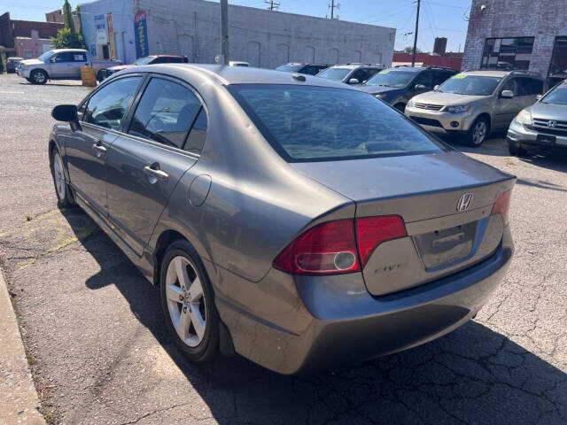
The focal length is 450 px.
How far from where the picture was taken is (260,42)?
33875 mm

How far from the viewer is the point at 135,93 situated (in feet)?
11.0

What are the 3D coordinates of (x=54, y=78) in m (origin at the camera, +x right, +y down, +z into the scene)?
(-12.50, -7.32, 24.62)

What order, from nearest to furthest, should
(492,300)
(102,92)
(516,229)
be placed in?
(492,300), (102,92), (516,229)

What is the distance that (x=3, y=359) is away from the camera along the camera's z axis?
254 cm

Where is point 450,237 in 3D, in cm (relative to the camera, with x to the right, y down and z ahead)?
(81, 12, 218)

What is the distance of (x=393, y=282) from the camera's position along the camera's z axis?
198 centimetres

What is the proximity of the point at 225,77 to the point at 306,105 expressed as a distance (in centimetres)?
53

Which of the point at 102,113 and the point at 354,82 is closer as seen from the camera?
the point at 102,113

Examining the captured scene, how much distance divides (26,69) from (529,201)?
25132 mm

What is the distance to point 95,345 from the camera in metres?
2.74

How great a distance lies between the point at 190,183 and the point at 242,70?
3.64 feet

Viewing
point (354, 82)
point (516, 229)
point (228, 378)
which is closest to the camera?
point (228, 378)

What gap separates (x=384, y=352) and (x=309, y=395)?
0.59 metres

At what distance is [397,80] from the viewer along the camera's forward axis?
12.6 m

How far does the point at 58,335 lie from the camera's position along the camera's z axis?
9.27 feet

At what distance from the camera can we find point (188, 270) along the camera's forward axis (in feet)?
8.32

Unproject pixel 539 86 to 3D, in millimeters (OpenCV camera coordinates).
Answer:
(6821, -3357, 12000)

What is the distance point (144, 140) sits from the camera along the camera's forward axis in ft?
9.96

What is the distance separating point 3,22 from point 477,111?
199 feet

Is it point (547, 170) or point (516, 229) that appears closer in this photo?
point (516, 229)

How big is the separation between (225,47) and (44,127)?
20.2 ft

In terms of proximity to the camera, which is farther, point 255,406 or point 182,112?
point 182,112
